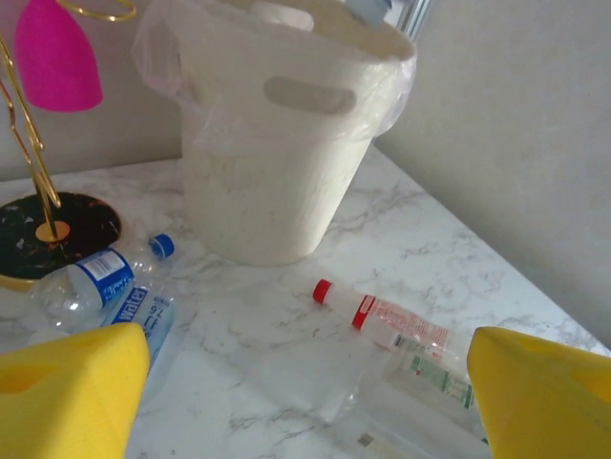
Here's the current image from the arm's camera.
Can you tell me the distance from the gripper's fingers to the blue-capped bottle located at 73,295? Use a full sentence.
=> The gap from the gripper tips to the blue-capped bottle located at 73,295 is around 36.4 cm.
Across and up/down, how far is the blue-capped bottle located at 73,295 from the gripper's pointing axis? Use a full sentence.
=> In the gripper's own frame, pointing the fingers straight at the blue-capped bottle located at 73,295 calls for a shift of 23.7 cm to the left and 17.0 cm down.
